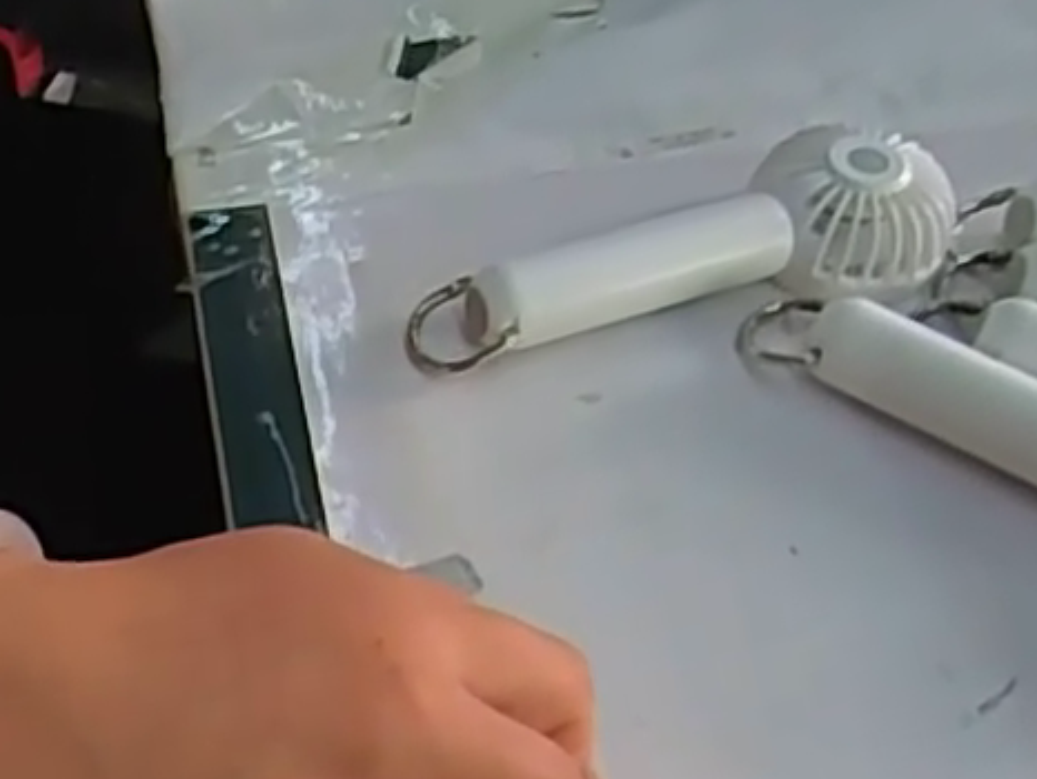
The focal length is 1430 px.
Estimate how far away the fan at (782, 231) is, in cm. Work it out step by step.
Opposite edges: (413, 311), (956, 214)
Physical size ≈ 15.9 cm
Size in pixels = √((956 - 413)² + (311 - 214)²) = 552 px
Depth = focal length × physical size / size in pixels = 1430 × 15.9 / 552 = 41.2 cm
